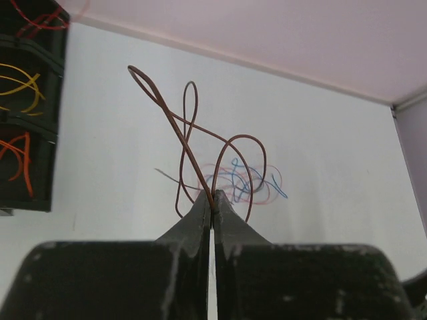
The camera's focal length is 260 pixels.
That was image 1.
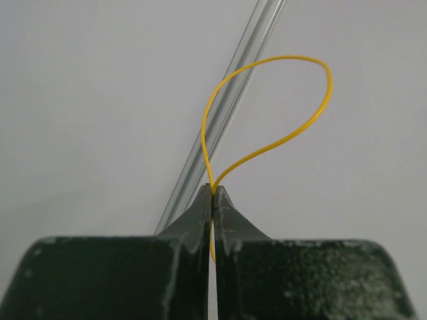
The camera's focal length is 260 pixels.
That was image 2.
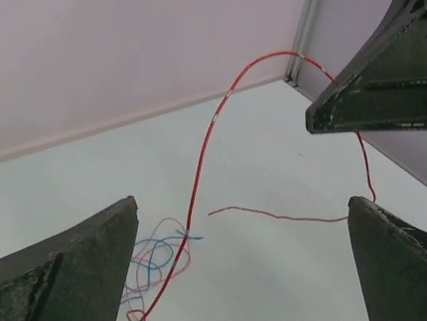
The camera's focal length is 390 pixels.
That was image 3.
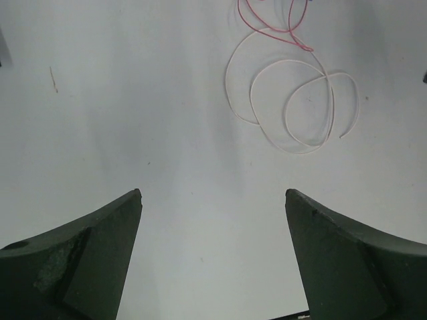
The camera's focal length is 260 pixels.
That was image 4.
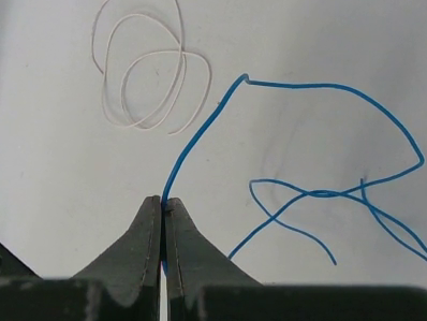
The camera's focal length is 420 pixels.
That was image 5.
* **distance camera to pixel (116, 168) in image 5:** 396 mm
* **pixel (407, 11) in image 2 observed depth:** 348 mm
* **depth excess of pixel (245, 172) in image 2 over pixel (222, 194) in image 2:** 316 mm
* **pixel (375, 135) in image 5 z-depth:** 285 mm
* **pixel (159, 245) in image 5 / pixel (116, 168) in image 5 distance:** 307 mm
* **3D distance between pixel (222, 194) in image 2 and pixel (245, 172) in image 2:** 319 mm
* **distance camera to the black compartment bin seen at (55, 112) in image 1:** 412 mm
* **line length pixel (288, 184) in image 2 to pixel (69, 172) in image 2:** 359 mm
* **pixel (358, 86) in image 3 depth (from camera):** 194 mm
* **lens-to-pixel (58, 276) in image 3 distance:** 91 mm
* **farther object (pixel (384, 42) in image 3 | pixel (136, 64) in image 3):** Pixel (136, 64) in image 3
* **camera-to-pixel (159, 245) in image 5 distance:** 100 mm
